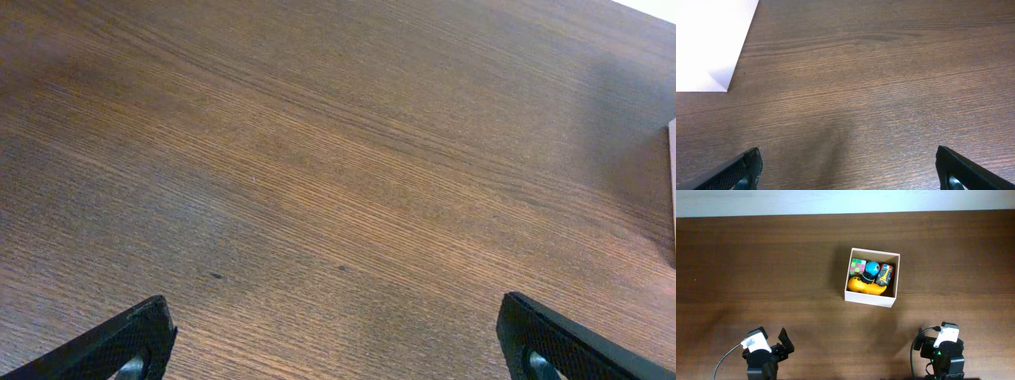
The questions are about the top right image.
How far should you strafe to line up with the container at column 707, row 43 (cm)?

Approximately 14.7 cm left.

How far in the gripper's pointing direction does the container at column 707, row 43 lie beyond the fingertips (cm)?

The container at column 707, row 43: 11.6 cm.

